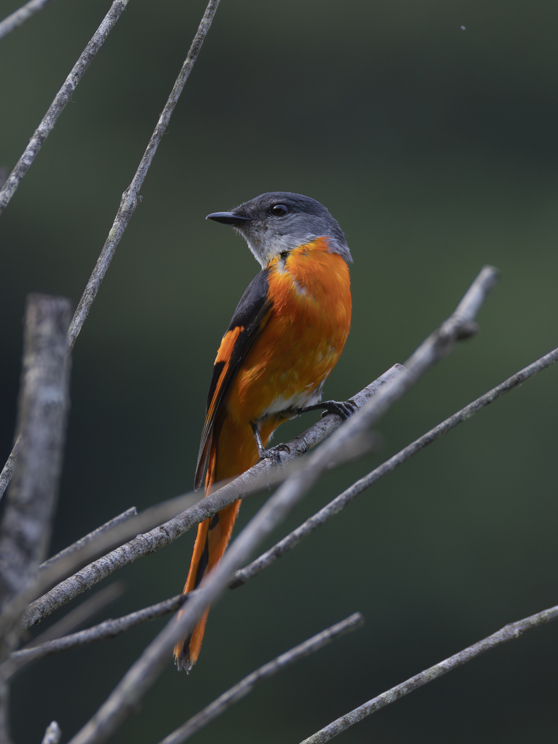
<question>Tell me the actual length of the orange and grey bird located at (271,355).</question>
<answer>0.170 m</answer>
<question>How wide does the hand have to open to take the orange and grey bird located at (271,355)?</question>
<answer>0.050 m</answer>
